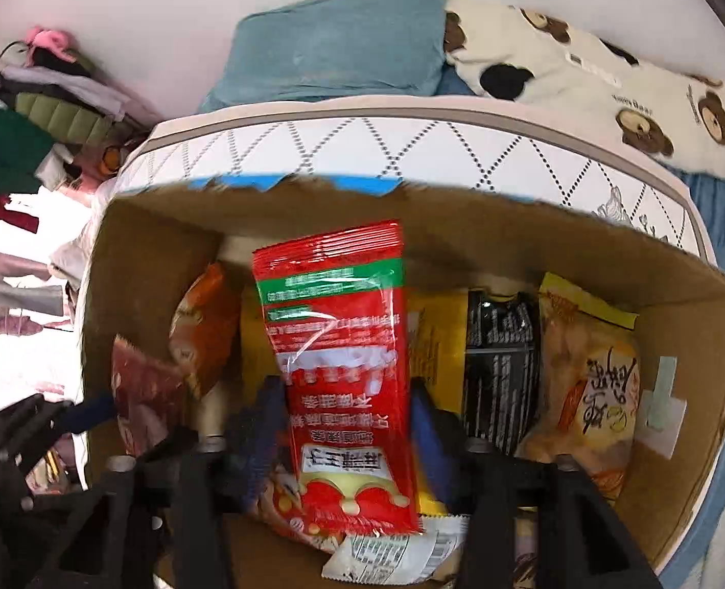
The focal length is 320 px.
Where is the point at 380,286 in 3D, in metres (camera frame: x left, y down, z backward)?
(-0.006, -0.003, -0.107)

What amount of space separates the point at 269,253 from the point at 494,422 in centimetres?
14.1

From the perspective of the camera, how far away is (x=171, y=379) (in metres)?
0.17

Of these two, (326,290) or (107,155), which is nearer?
(326,290)

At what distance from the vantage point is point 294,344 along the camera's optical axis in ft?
0.38

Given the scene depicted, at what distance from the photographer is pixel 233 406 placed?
0.21 meters

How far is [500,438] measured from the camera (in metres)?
0.15

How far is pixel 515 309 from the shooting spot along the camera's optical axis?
0.539ft

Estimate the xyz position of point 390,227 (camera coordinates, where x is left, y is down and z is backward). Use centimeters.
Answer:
(-1.0, -2.3, -10.5)

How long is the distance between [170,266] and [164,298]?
23 millimetres

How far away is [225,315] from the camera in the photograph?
0.20 m

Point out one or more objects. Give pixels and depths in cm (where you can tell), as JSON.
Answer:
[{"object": "pale orange bag", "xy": [586, 385], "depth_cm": 13.2}, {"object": "white wrapper", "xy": [392, 549]}, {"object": "black striped pack", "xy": [499, 365], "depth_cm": 15.7}]

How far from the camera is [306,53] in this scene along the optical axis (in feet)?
2.07

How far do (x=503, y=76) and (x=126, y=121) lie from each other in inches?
73.38

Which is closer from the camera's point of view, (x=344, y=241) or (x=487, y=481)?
(x=487, y=481)

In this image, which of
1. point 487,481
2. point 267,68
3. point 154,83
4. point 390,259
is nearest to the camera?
point 487,481

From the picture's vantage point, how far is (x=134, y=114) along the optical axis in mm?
1238

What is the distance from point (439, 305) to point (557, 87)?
611mm
